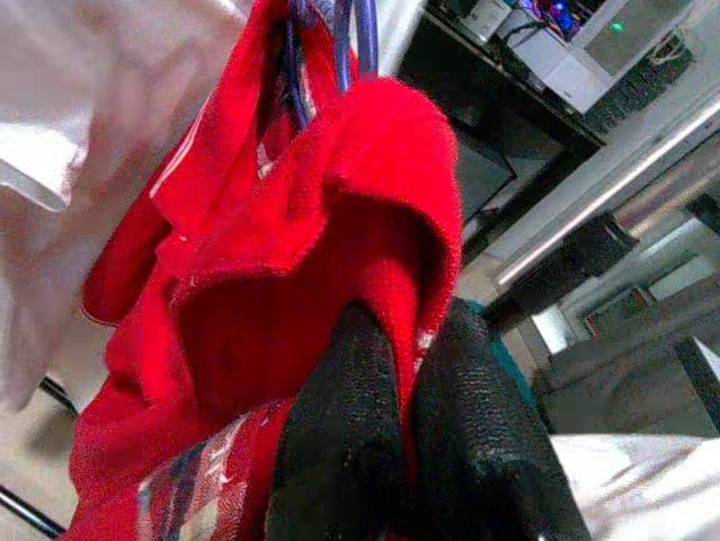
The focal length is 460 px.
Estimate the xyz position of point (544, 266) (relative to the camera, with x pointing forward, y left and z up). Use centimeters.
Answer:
(31.6, -12.9, 0.3)

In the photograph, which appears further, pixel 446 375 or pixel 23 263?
pixel 23 263

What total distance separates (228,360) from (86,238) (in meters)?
0.321

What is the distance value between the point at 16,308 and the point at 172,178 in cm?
25.8

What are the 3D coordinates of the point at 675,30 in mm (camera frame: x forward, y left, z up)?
(1039, -731, 555)

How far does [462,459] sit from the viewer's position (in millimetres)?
58

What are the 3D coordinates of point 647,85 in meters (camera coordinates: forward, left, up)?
(1.105, -0.709, 0.457)

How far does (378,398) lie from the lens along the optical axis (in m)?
0.062

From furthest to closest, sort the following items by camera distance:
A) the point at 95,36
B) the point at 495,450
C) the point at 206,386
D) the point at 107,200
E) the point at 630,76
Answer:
1. the point at 630,76
2. the point at 107,200
3. the point at 95,36
4. the point at 206,386
5. the point at 495,450

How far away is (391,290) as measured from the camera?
2.90 inches

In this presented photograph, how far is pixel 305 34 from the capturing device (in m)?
0.200

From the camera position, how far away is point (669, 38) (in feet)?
3.417

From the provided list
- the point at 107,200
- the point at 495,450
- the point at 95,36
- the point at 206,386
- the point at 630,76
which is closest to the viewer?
the point at 495,450

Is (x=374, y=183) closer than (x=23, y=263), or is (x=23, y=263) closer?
(x=374, y=183)

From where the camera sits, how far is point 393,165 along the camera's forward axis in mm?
73

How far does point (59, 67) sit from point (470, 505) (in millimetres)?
308

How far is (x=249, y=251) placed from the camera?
0.087 m

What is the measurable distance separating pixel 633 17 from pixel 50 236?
3.722ft

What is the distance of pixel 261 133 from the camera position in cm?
22.7

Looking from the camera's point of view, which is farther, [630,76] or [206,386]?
[630,76]

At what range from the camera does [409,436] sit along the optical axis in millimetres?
68

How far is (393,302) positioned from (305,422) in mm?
23

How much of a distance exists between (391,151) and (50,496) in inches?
32.31
